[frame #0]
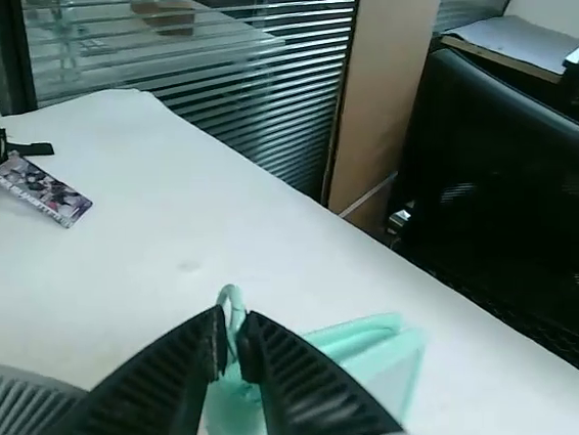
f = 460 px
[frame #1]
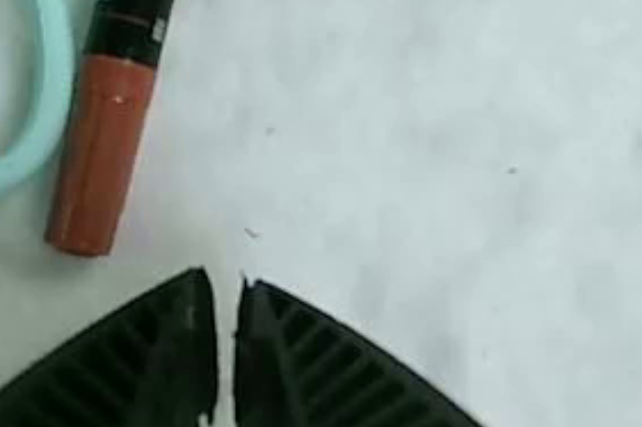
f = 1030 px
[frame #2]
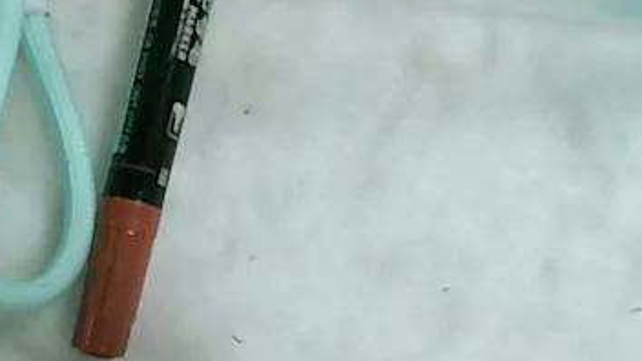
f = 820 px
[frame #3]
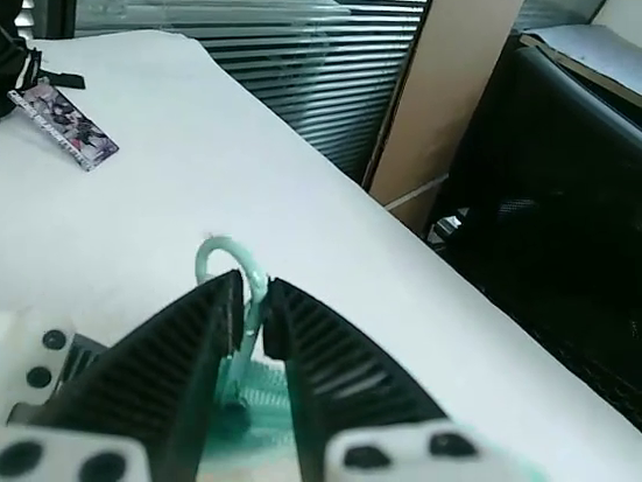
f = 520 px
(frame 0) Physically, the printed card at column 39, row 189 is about 10.3 centimetres in length.
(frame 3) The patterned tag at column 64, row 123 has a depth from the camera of 52.8 centimetres.
